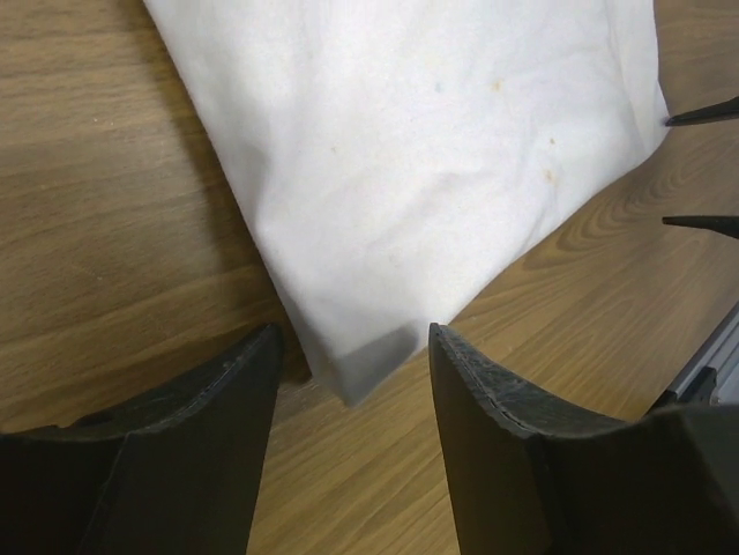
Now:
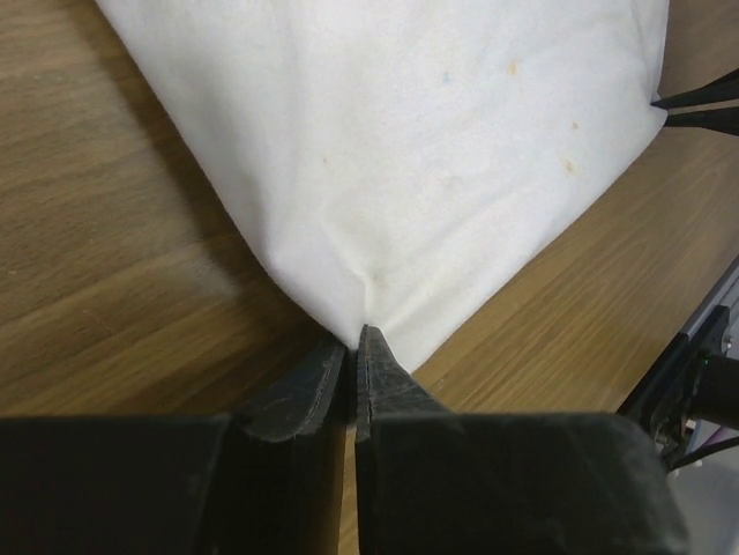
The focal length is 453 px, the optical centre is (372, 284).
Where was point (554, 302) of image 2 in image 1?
[546, 347]
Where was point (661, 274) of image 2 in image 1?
[647, 331]
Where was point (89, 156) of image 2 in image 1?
[169, 191]
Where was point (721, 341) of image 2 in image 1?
[708, 401]
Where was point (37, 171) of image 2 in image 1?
[130, 200]
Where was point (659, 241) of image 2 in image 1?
[646, 299]
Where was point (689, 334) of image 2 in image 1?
[679, 391]
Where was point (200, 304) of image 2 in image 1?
[240, 319]
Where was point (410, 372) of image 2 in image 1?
on the gripper
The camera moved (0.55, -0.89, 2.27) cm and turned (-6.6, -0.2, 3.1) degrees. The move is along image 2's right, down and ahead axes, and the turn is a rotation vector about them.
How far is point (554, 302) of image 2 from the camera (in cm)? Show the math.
Match in image 1: (546, 347)
Lens distortion: small
With the camera's turn undone = (546, 347) rotated by (6.6, 0.2, -3.1) degrees = (548, 285)
Disparity in y = 285 - 302 = -17 px
Pixels from centre = 285 - 284 = 1 px
Depth = (focal length * move down - pixels from centre * move ahead) / disparity = (453 * (-0.89) - 1 * 2.27) / (-17) = (-403.17 - 2.27) / (-17) = -405.44 / (-17) = 23.8 cm
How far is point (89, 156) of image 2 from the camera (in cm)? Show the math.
Match in image 1: (169, 191)
Lens distortion: small
With the camera's turn undone = (169, 191) rotated by (6.6, 0.2, -3.1) degrees = (159, 147)
Disparity in x = 159 - 89 = 70 px
Pixels from centre = 159 - 372 = -213 px
Depth = (focal length * move right - pixels from centre * move ahead) / disparity = (453 * 0.55 - (-213) * 2.27) / 70 = (249.15 - (-483.51)) / 70 = 732.66 / 70 = 10.5 cm
